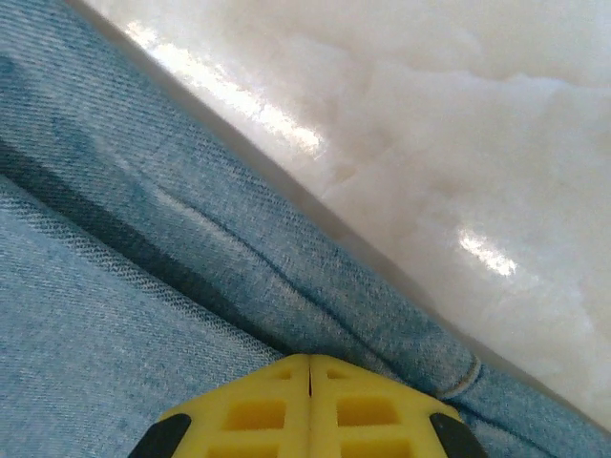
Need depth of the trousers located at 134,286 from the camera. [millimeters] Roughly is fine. Around 90mm.
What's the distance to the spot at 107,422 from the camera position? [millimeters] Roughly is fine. Maybe 105mm.
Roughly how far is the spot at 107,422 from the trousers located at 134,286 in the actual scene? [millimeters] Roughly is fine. Around 46mm.
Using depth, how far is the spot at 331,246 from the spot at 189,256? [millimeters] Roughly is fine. Roughly 35mm in a straight line.
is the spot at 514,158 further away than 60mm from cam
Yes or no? yes
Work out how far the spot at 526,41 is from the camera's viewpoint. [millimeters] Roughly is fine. Approximately 75mm.
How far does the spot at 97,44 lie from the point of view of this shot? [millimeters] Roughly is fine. About 80mm.
